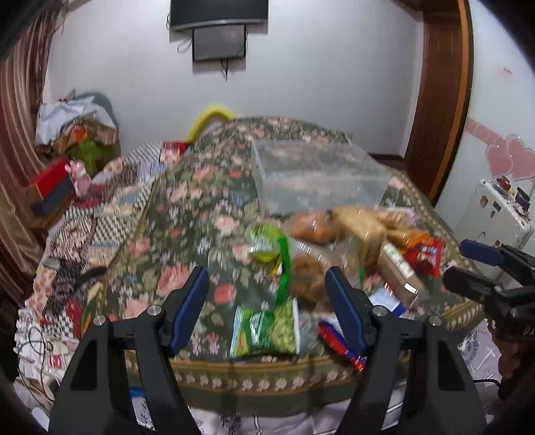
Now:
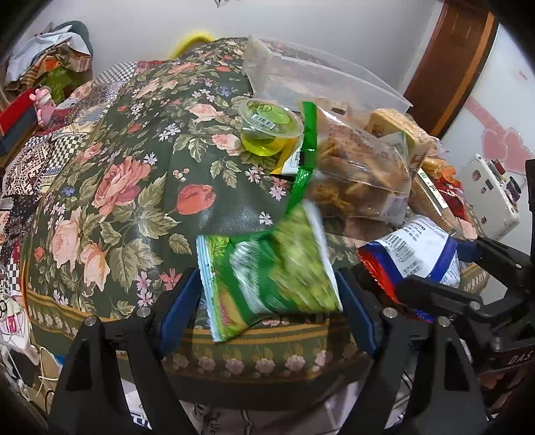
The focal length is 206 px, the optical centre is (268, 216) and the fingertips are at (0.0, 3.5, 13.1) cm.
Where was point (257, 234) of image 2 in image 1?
[263, 311]
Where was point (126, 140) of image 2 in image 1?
[172, 244]
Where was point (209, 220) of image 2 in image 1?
[234, 305]
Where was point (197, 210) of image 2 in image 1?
[226, 300]
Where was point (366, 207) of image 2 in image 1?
[325, 297]
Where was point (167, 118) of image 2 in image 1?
[200, 233]
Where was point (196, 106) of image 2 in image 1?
[219, 219]
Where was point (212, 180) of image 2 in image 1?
[234, 282]
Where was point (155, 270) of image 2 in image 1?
[203, 333]
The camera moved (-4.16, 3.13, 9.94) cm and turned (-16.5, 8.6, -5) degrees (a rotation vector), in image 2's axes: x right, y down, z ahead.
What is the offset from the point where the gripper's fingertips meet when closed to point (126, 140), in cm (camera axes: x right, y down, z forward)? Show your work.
Match in image 1: (172, 244)
Lens distortion: too large to triangulate
Estimated depth ~ 18.2 cm
Right of the camera ~ -16.2 cm
Down from the camera ~ -8.6 cm
From the fingertips = (right, down, depth) - fingertips = (-16.2, -8.6, 18.2) - (0.0, 3.5, 13.1) = (-16.2, -12.1, 5.1) cm
Between the fingers? no
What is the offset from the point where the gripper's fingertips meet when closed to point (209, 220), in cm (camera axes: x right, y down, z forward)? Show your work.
Match in image 1: (234, 305)
Lens distortion: too large to triangulate
Estimated depth ~ 13.0 cm
Right of the camera = (x - centre x) * depth / focal length = (209 - 268) * 13.0 / 206 = -3.7 cm
Down from the camera = (y - centre y) * depth / focal length = (220 - 216) * 13.0 / 206 = 0.3 cm
From the fingertips = (right, down, depth) - fingertips = (-3.7, 0.3, 13.0) - (0.0, 3.5, 13.1) = (-3.7, -3.2, -0.1) cm
Between the fingers? no
